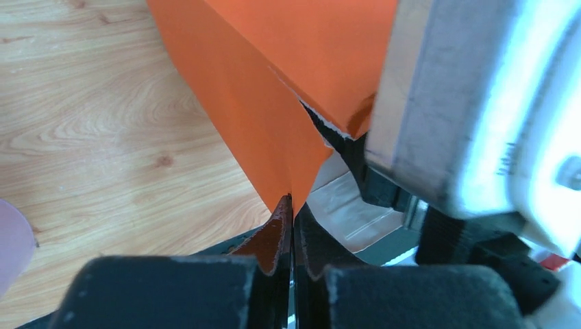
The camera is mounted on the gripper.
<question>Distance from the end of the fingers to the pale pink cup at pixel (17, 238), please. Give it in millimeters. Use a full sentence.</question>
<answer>From the end effector fingertips to the pale pink cup at pixel (17, 238) it is 277 mm.</answer>
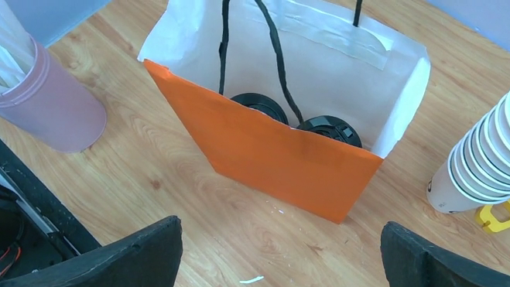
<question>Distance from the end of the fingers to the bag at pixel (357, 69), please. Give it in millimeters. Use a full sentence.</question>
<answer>From the end effector fingertips to the bag at pixel (357, 69) it is 241 mm.</answer>
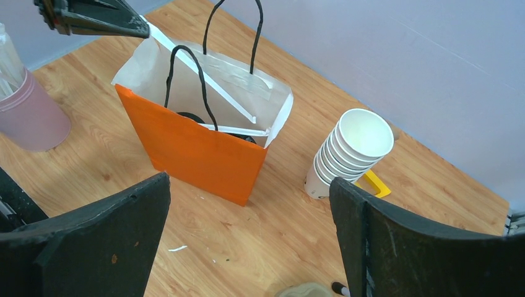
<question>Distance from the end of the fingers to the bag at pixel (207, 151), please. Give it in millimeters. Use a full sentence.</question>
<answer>From the end effector fingertips to the bag at pixel (207, 151) it is 243 mm.</answer>
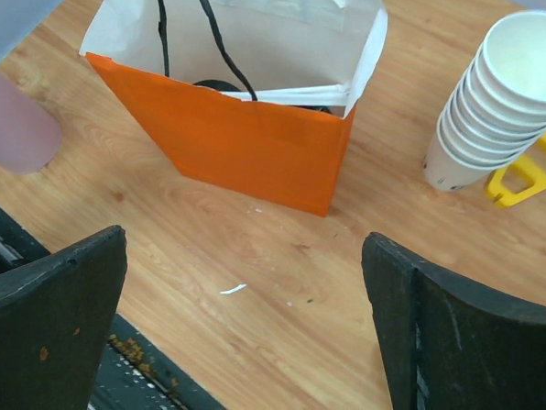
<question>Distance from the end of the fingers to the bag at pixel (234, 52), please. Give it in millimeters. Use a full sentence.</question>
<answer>From the end effector fingertips to the bag at pixel (234, 52) it is 328 mm.</answer>
